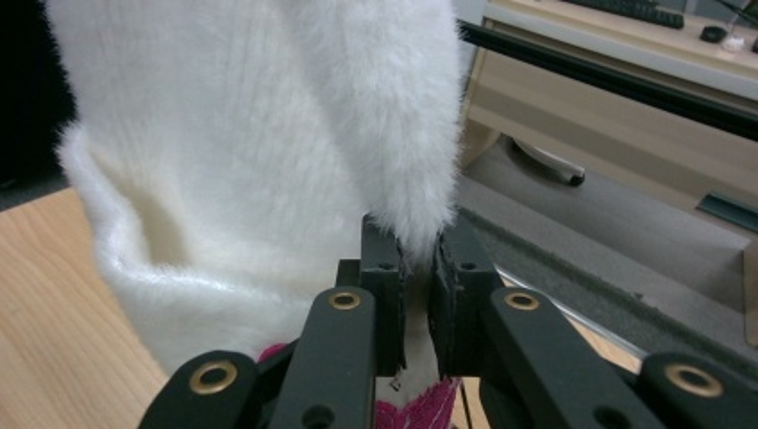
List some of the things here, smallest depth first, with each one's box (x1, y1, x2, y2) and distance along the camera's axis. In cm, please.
beige desk: [0, 189, 166, 429]; 35.5 cm
black computer mouse: [701, 25, 728, 43]; 106.8 cm
beige desk: [463, 0, 758, 240]; 111.5 cm

